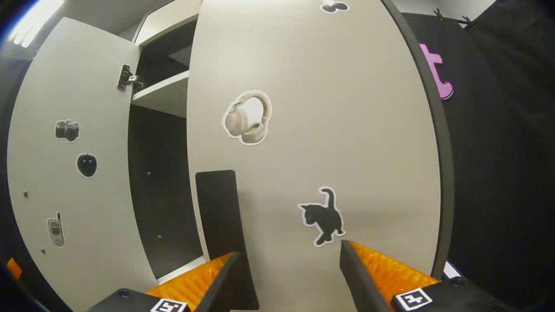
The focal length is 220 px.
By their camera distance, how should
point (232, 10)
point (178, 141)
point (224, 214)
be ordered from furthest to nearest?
1. point (178, 141)
2. point (232, 10)
3. point (224, 214)

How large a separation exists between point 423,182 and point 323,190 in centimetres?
10.4

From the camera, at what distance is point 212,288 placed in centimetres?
9.1

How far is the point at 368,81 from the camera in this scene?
0.630 ft

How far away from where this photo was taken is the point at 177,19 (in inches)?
13.85

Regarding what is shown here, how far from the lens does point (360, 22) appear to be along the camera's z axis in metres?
0.198

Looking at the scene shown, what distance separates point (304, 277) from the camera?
0.186 m

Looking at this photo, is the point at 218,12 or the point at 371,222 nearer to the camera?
the point at 371,222

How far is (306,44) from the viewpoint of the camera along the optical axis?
206 mm

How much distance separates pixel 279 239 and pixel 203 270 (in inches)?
3.80

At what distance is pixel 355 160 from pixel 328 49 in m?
0.140

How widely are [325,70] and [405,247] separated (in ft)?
0.741

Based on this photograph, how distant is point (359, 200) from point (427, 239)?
10.0 centimetres

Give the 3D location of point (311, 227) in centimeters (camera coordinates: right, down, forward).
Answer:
(3.2, 7.7, 19.0)

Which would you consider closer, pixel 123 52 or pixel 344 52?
pixel 344 52

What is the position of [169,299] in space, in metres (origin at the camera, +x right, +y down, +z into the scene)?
(-0.054, 0.079, 0.071)

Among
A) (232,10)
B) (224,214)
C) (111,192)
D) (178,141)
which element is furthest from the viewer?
(178,141)

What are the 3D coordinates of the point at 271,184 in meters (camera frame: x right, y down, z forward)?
(-0.005, 0.030, 0.200)

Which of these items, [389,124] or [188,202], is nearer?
[389,124]

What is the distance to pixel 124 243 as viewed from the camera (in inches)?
12.73

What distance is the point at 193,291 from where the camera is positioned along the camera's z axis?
85 millimetres

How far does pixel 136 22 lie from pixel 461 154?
119.1 centimetres

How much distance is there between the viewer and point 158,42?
405mm
